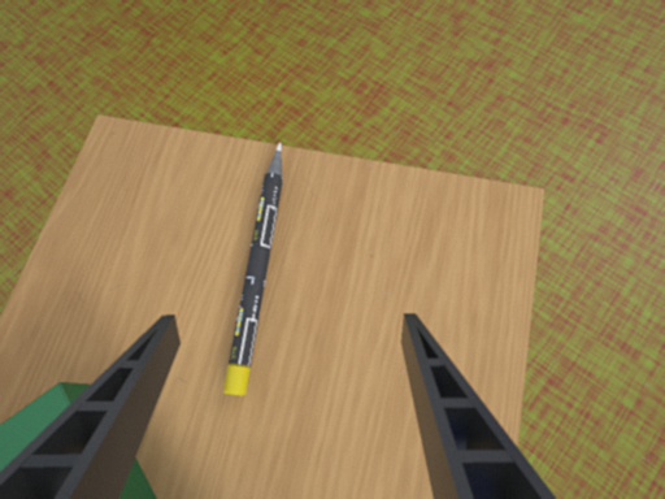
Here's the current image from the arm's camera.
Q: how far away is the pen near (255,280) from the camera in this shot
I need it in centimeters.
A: 20.1 centimeters.
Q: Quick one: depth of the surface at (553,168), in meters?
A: 0.217 meters.
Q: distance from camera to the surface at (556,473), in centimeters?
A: 17.4 centimeters.
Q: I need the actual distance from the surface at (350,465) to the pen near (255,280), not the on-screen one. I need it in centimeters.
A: 8.9 centimeters.
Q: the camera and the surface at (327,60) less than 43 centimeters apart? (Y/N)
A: Y.
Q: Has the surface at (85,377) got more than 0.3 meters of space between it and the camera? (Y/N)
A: N.
